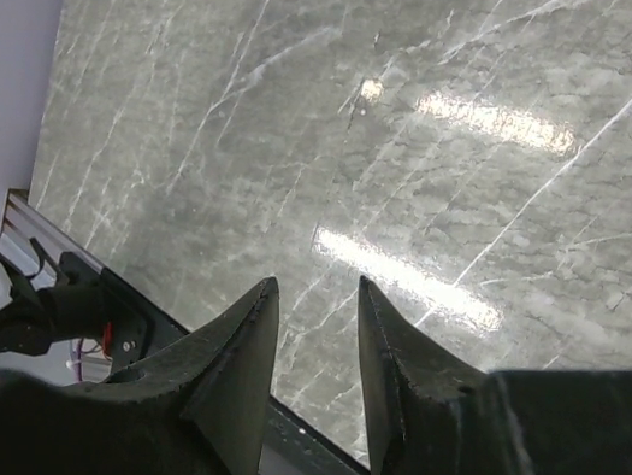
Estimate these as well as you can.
* **distance from the surface at column 335, row 88 to the surface at column 618, row 204:** 8.6 in
* **the surface at column 335, row 88 vs the surface at column 618, row 204 depth delta:** 4.5 in
* **depth of the surface at column 193, row 277:** 19.0 in
* **sensor-to-surface at column 549, row 376 distance:** 1.3 in
* **foreground pick, the surface at column 621, row 72 vs the surface at column 101, row 100:** The surface at column 621, row 72
* **the surface at column 549, row 376 to the surface at column 621, row 72 straight line:** 11.6 in
* **3D dist the surface at column 193, row 277 to the surface at column 101, row 100:** 10.5 in
* **the surface at column 17, row 7 depth:** 25.3 in
